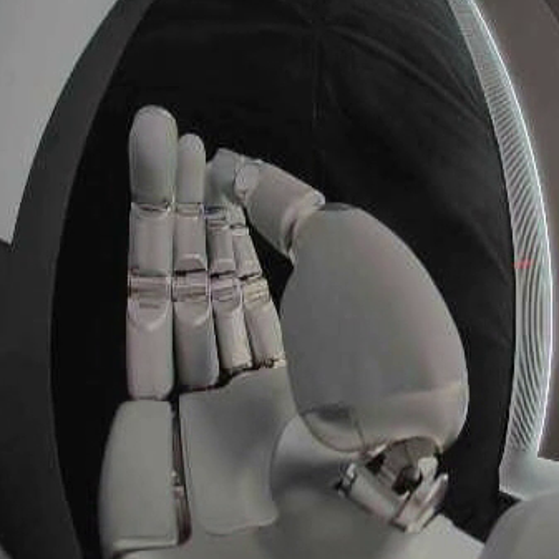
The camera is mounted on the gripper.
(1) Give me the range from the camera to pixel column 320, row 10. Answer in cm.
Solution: roughly 64.3 cm
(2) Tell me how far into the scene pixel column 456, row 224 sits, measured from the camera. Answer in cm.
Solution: roughly 74.4 cm
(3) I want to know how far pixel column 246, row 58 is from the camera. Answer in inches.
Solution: roughly 21.8 in
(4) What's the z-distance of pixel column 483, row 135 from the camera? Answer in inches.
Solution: roughly 34.5 in
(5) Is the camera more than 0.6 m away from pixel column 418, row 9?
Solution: yes
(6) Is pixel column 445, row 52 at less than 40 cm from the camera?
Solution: no
